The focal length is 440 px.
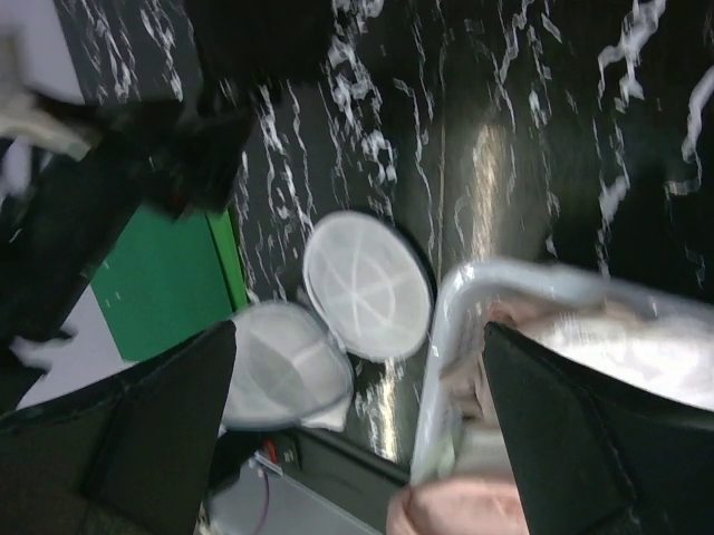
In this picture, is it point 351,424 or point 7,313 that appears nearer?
point 7,313

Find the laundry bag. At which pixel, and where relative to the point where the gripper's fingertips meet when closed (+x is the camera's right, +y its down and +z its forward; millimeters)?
[279, 368], offset (-103, 104, 410)

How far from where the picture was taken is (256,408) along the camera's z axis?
0.52 metres

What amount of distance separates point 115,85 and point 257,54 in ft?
1.06

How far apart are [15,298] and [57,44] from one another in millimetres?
587

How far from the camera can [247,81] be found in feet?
1.45

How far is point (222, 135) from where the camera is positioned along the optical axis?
29.8 centimetres

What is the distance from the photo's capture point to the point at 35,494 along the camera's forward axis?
0.06 m

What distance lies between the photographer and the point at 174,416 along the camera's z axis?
101 millimetres

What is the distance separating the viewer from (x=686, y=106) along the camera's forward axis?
9.92 inches

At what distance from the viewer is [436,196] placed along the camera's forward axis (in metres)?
0.37

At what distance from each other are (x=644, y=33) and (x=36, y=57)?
29.51 inches

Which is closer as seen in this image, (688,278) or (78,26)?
(688,278)

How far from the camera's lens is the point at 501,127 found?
0.32 metres

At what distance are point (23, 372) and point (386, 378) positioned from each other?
1.105ft

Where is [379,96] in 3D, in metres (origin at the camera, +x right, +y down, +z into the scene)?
(0.015, -0.147, 0.364)

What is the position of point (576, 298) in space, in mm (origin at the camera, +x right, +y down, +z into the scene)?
(110, 13, 223)

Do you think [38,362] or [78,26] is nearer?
[38,362]
